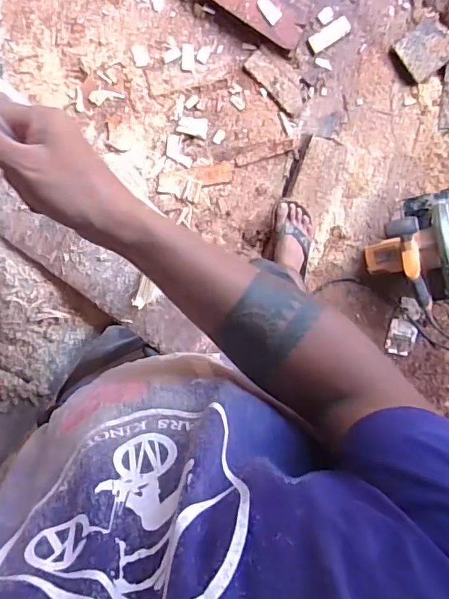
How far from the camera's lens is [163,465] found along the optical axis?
12.43 inches

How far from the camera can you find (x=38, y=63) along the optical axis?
1159mm

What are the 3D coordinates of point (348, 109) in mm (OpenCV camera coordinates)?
(350, -539, 1303)

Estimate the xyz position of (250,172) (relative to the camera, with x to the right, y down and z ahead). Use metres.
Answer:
(0.072, -0.361, 1.302)

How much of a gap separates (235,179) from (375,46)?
0.537m

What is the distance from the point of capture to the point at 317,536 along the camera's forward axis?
0.224 metres

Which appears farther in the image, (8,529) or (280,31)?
(280,31)

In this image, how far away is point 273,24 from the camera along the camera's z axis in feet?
3.878

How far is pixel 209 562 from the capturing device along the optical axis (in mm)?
218

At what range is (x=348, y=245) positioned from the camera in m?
1.358

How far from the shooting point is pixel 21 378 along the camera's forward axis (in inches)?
21.20

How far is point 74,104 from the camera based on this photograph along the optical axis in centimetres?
118.0

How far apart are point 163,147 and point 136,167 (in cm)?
9.2

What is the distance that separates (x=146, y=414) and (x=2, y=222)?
0.269 meters

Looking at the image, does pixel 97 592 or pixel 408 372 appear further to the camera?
pixel 408 372

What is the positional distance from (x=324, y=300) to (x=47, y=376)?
959 millimetres

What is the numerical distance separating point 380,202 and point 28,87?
3.328ft

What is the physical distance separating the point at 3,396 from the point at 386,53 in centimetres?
129.9

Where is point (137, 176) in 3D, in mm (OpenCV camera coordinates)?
(-240, -338, 1249)

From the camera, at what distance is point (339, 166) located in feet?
4.252

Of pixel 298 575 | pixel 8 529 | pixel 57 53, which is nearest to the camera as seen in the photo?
pixel 298 575

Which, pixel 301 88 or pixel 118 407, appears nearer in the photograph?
pixel 118 407

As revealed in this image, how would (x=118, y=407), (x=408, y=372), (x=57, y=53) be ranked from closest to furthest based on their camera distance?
(x=118, y=407), (x=57, y=53), (x=408, y=372)
